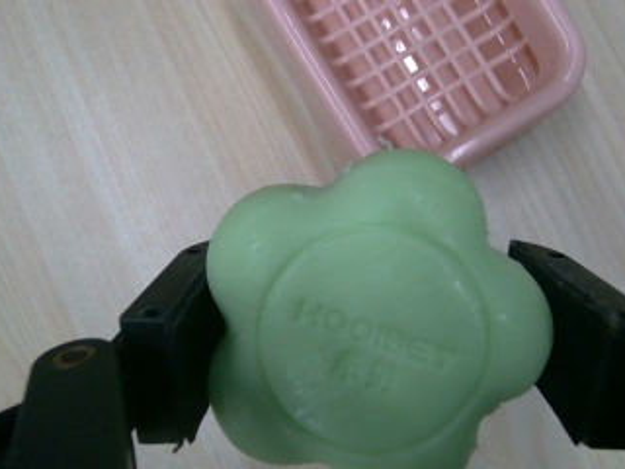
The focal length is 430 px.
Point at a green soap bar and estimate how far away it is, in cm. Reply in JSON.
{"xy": [387, 317], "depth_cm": 6.5}
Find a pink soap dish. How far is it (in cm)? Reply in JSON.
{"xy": [434, 75], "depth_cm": 15.4}
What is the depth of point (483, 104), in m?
0.15
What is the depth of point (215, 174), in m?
0.17
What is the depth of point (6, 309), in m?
0.17
